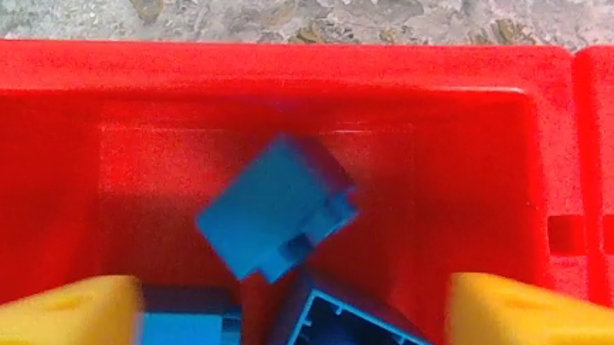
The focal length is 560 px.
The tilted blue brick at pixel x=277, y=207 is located 0.047 metres from the end effector's fingertips.
